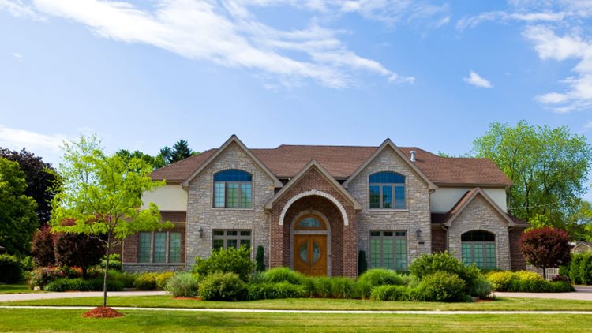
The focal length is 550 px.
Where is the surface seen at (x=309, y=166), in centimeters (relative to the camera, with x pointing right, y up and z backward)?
(67, 2, -2869)

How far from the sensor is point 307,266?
29.5 metres

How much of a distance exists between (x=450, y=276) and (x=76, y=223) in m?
13.2

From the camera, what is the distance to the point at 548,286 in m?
26.4

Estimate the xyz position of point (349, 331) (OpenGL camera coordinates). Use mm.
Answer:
(1190, -3692, -12359)

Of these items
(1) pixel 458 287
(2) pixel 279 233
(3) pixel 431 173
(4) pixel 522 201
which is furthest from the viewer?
(4) pixel 522 201

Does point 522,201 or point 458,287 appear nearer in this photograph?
point 458,287

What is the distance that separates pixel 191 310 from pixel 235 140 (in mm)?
15013

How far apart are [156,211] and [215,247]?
12.3 m

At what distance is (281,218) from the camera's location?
2827 centimetres

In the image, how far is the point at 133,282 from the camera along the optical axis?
27234 millimetres

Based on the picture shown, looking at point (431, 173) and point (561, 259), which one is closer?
point (561, 259)

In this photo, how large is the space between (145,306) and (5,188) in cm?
2329

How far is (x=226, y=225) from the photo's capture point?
2992 centimetres

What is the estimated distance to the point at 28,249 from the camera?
3712 cm

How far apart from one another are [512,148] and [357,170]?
3343cm

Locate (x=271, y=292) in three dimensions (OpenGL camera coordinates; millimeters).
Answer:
(-937, -4744, -20859)

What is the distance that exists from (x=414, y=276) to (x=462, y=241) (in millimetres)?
9511

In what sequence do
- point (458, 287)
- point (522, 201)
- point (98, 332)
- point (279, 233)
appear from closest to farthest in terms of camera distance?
point (98, 332), point (458, 287), point (279, 233), point (522, 201)

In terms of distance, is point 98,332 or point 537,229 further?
point 537,229

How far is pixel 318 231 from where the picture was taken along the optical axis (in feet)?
98.1

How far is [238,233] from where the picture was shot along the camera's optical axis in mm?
30078

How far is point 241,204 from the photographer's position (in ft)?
99.0
